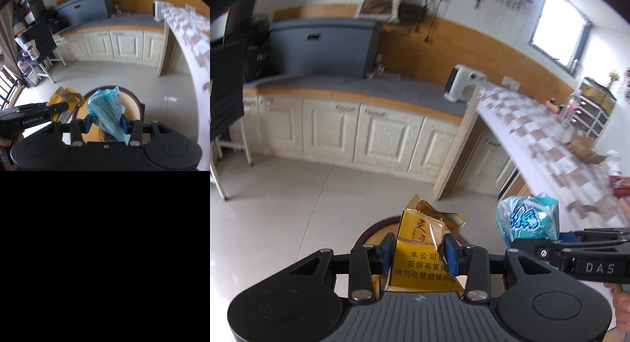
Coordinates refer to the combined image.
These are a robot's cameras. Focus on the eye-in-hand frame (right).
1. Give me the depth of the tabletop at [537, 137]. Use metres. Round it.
The tabletop at [537, 137] sits about 0.37 m away.
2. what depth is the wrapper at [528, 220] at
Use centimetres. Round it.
About 16 cm.
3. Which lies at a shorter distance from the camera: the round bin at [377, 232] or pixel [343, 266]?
Pixel [343, 266] is nearer.
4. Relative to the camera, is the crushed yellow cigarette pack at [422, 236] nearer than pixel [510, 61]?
Yep
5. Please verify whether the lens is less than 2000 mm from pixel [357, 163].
Yep
